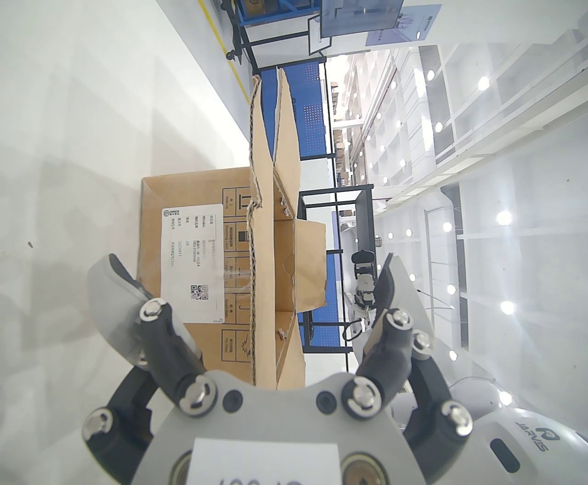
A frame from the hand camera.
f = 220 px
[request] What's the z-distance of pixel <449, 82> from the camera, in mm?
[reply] The depth is 3661 millimeters.
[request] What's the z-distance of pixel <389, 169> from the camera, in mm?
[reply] The depth is 5313 millimeters.
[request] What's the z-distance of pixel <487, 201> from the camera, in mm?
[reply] The depth is 3846 millimeters.
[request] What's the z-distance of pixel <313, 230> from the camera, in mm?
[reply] The depth is 600 millimeters.
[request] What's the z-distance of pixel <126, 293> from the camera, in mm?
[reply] The depth is 84 millimeters.
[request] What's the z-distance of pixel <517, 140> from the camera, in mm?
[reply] The depth is 3307 millimeters.
